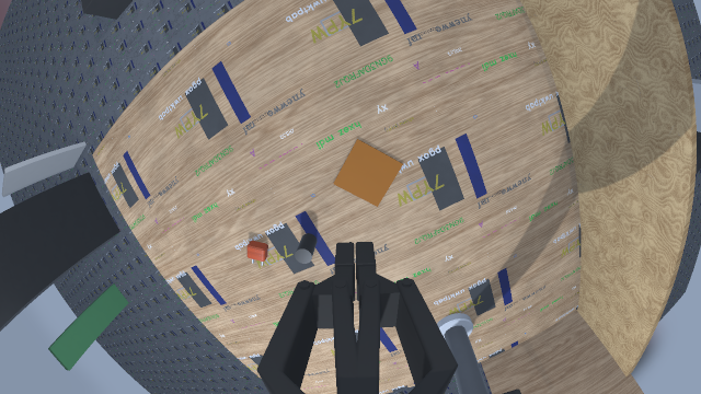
From the viewpoint of this shot, is point (517, 47) under 77 centimetres away? Reply YES or NO. YES
Tell me how far it is between point (517, 47) and the charger @ (257, 251). (Unit: cm) ~57.0 centimetres
distance from the tile @ (367, 173) to the cylinder @ (306, 248)? (Unit: cm) ~15.2 centimetres
What's the as-the-crow-flies distance from point (170, 299) to point (96, 33)? (Unit: cm) ~212.5 centimetres
How far away from the viewer does point (306, 278) sit? (Unit: cm) ~49.1 centimetres
What depth does the camera see the tile @ (367, 173) at? (Unit: cm) ~41.2 centimetres
